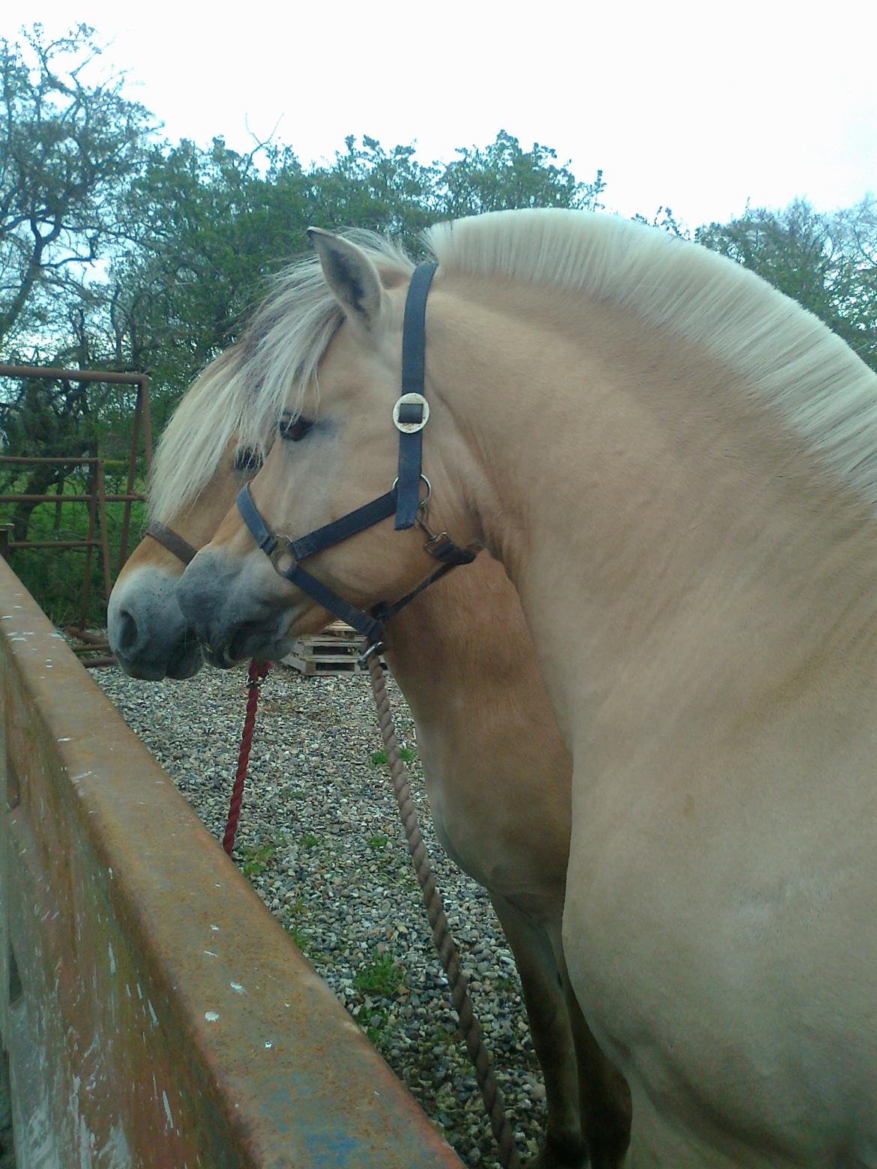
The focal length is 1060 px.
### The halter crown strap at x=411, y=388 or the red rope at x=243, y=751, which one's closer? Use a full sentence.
Of the red rope at x=243, y=751 and the halter crown strap at x=411, y=388, the lower depth value goes to the halter crown strap.

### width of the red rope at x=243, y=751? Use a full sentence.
The breadth of the red rope at x=243, y=751 is about 2 cm.

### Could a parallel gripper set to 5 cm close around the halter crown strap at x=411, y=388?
yep

